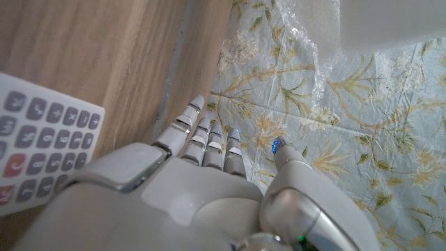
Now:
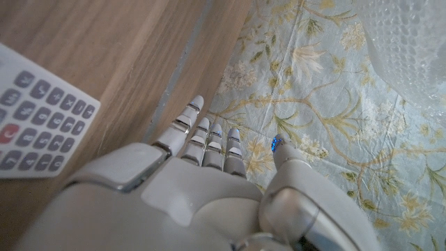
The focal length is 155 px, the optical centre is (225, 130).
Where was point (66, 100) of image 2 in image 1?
[68, 115]
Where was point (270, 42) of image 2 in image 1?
[269, 3]
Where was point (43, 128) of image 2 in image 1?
[51, 150]
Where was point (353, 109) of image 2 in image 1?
[366, 68]
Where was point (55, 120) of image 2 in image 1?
[61, 139]
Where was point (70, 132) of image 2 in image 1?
[80, 147]
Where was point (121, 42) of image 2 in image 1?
[112, 33]
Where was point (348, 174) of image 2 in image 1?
[361, 138]
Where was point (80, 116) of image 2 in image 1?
[86, 128]
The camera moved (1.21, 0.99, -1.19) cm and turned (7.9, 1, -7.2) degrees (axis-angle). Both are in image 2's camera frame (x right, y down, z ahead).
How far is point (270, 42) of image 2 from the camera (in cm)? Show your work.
In image 1: (269, 3)
Lens distortion: small, but non-square pixels can throw off triangulation
Depth by eye ≈ 49.2 cm
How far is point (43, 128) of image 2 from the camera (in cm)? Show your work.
In image 1: (51, 150)
Lens distortion: small
Corrected for the turn = (51, 150) rotated by (-7.9, -1, 7.2) degrees = (39, 150)
Parallax in y = 150 - 128 = 22 px
Pixels from centre = 150 - 130 = 20 px
Depth = (focal length * move down - pixels from centre * move ahead) / parallax = (155 * 0.99 - 20 * (-1.19)) / 22 = (153.45 - (-23.8)) / 22 = 177.25 / 22 = 8.1 cm
